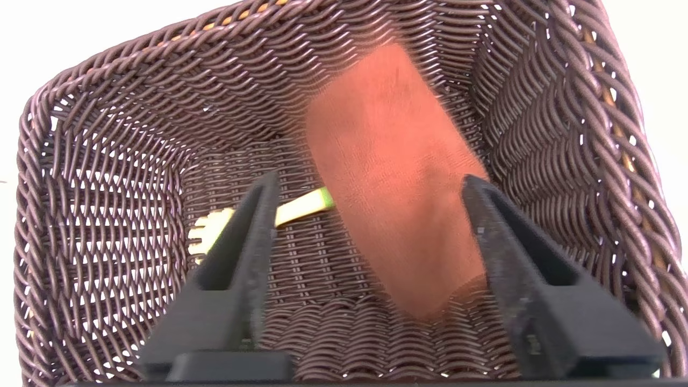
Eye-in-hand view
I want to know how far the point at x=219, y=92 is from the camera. 8.5 in
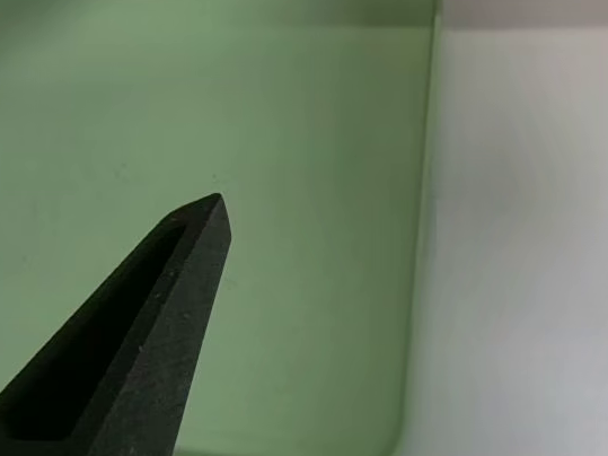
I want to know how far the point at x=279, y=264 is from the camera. 14.8 in
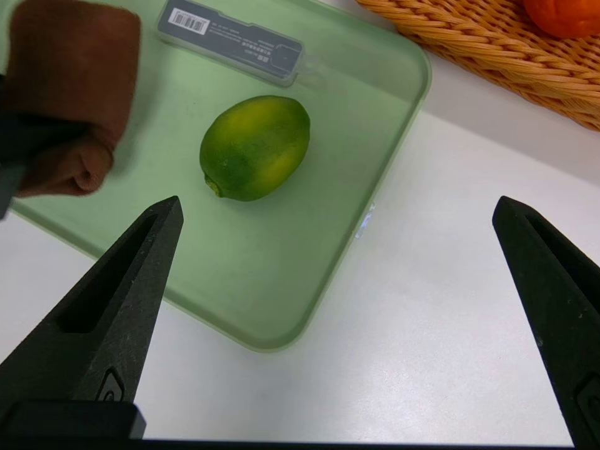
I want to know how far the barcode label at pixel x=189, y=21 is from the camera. 13.2 in
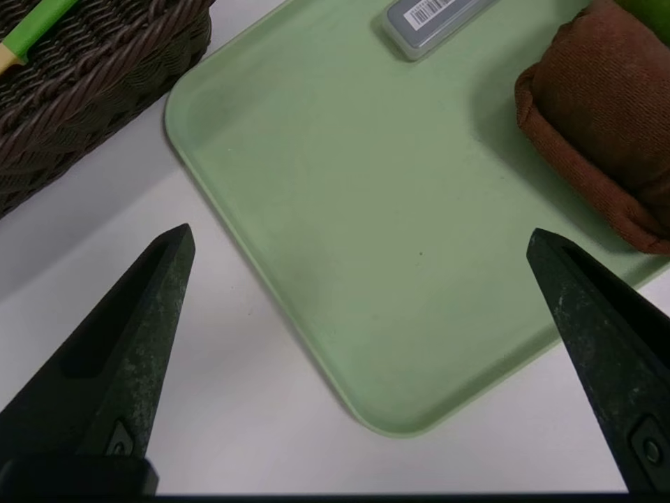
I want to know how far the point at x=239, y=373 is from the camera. 11.2 in
